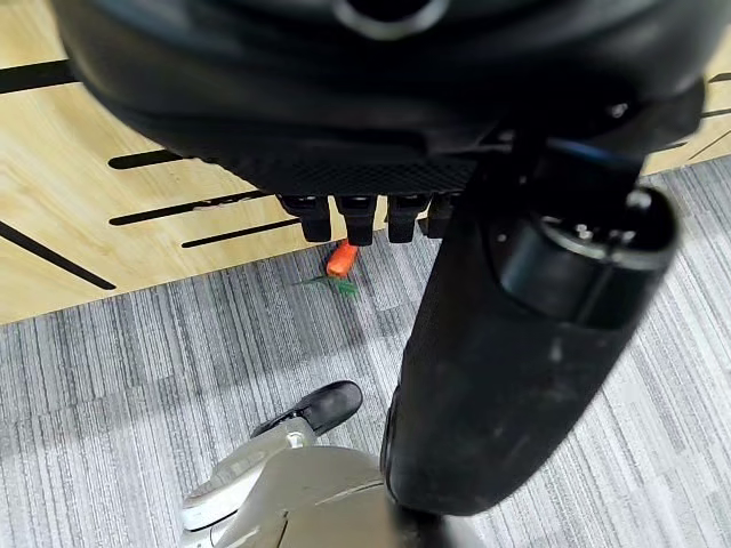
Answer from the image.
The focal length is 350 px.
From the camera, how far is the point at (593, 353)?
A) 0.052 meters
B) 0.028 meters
A) 0.052 meters
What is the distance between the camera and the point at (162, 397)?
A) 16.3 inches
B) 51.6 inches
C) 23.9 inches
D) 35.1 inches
C) 23.9 inches
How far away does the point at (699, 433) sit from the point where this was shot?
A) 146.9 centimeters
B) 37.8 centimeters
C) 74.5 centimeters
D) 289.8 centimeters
C) 74.5 centimeters
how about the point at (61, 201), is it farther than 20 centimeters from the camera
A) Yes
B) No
A) Yes
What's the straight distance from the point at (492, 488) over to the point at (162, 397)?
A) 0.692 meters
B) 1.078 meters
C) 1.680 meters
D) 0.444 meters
A) 0.692 meters
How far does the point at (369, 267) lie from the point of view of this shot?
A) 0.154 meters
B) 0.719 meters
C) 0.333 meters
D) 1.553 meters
B) 0.719 meters
